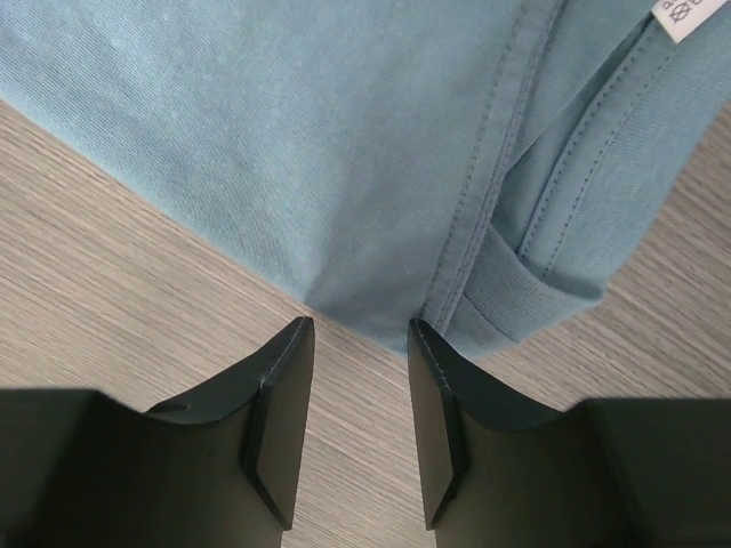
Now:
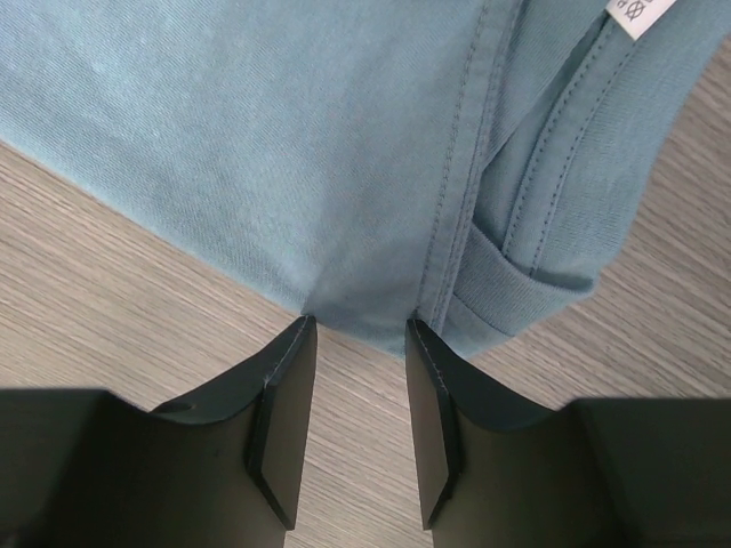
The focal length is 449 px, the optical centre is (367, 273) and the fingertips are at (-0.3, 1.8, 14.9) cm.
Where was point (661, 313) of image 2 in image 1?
[718, 304]
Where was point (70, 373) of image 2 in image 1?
[98, 353]
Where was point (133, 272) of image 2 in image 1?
[167, 250]
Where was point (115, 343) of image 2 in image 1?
[145, 322]
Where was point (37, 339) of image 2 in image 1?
[65, 317]
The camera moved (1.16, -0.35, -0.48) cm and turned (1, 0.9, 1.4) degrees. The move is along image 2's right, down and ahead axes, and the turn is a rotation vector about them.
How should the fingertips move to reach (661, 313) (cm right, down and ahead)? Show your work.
Same point in image 1: (718, 304)
Lens distortion: small
Corrected for the turn = (718, 304) rotated by (-1, -0.9, -1.4) degrees = (708, 303)
Parallax in x = 708 − 661 = 47 px
Pixels from centre = 708 − 367 = 341 px
Depth = (focal length × move right − pixels from centre × move ahead) / parallax = (449 × 1.16 − 341 × (-0.48)) / 47 = (520.84 − (-163.68)) / 47 = 684.52 / 47 = 14.6 cm
Right of the camera = (x − centre x) × depth / focal length = (661 − 367) × 14.6 / 449 = 9.6 cm
Down from the camera = (y − centre y) × depth / focal length = (313 − 273) × 14.6 / 449 = 1.3 cm
Offset = (right, down, depth) − fingertips = (9.6, 1.3, 14.6) − (-0.3, 1.8, 14.9) = (9.9, -0.5, -0.3) cm
Between the fingers? no
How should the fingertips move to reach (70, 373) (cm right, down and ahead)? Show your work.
Same point in image 1: (98, 353)
Lens distortion: small
Corrected for the turn = (98, 353) rotated by (-1, -0.9, -1.4) degrees = (90, 369)
Parallax in x = 90 − 70 = 20 px
Pixels from centre = 90 − 367 = -277 px
Depth = (focal length × move right − pixels from centre × move ahead) / parallax = (449 × 1.16 − (-277) × (-0.48)) / 20 = (520.84 − 132.96) / 20 = 387.88 / 20 = 19.4 cm
Right of the camera ≈ -13.0 cm
Down from the camera ≈ 4.4 cm
Offset = (right, down, depth) − fingertips = (-13.0, 4.4, 19.4) − (-0.3, 1.8, 14.9) = (-12.7, 2.6, 4.5) cm
Between the fingers? no
